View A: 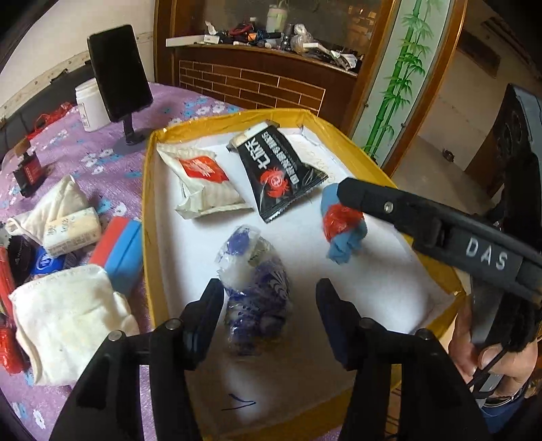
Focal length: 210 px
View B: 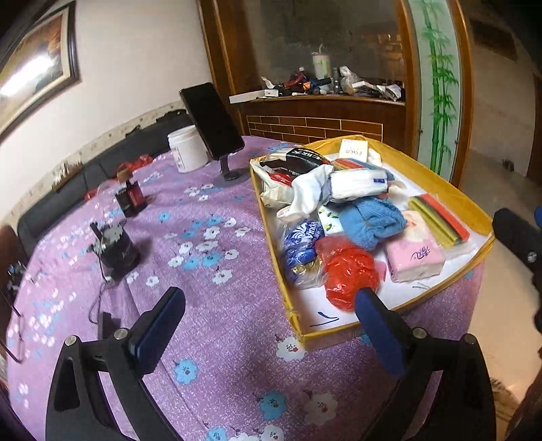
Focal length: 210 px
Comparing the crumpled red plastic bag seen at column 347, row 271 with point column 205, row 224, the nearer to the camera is the crumpled red plastic bag seen at column 347, row 271.
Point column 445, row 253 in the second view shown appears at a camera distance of 0.161 m.
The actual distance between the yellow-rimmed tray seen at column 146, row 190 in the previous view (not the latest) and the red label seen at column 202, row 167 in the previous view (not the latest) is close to 0.055 m.
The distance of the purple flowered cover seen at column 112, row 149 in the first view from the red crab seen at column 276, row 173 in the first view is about 0.275 m.
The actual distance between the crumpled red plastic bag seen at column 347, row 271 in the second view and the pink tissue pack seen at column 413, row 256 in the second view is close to 0.066 m.
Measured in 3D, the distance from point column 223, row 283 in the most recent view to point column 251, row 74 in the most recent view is 1.664 m.
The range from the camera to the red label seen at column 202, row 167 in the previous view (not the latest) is 0.180 m.
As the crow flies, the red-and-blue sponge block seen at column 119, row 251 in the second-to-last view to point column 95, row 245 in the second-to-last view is 0.048 m.
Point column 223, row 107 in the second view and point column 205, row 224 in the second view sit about 0.239 m from each other.
